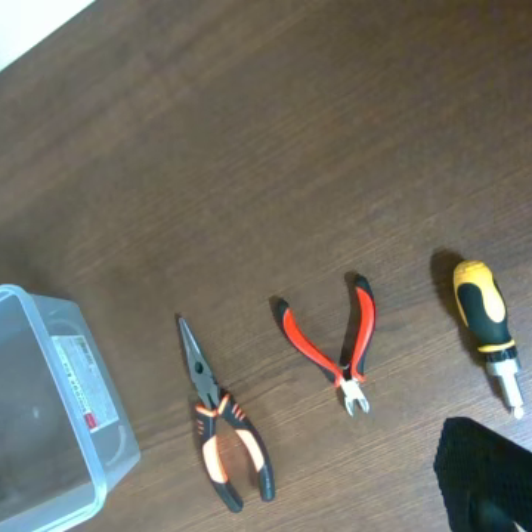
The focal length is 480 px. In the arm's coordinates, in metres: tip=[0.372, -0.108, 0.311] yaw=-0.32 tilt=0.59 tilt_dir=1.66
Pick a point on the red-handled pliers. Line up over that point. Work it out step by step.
Red-handled pliers: at (346, 374)
Going straight down, the gripper lands at: (303, 346)
Error right in the image ≈ 0.033 m
Error up in the image ≈ -0.022 m
Image right, in the arm's axes = (cos(yaw), sin(yaw)) = (cos(-0.32), sin(-0.32)) = (0.949, -0.315)
Image up, in the arm's axes = (-sin(yaw), cos(yaw)) = (0.315, 0.949)
Move = error right * image right + error up * image up = 0.033 * (0.949, -0.315) + (-0.022) * (0.315, 0.949) = (0.024, -0.031) m
New position = tip + move = (0.372, -0.108) + (0.024, -0.031) = (0.396, -0.139) m
Length of the move = sqrt(0.024^2 + (-0.031)^2) = 0.039 m
Already lined up (within 0.02 m)? 0.039 >= 0.02, so no
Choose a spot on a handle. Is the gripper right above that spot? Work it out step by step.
Handle: at (481, 302)
Going straight down, the gripper lands at: (303, 346)
Error right in the image ≈ 0.128 m
Error up in the image ≈ 0.035 m
Image right, in the arm's axes = (cos(yaw), sin(yaw)) = (cos(-0.32), sin(-0.32)) = (0.949, -0.315)
Image up, in the arm's axes = (-sin(yaw), cos(yaw)) = (0.315, 0.949)
Move = error right * image right + error up * image up = 0.128 * (0.949, -0.315) + 0.035 * (0.315, 0.949) = (0.132, -0.007) m
New position = tip + move = (0.372, -0.108) + (0.132, -0.007) = (0.504, -0.115) m
Length of the move = sqrt(0.132^2 + (-0.007)^2) = 0.132 m
Lined up (within 0.02 m)? 0.132 >= 0.02, so no
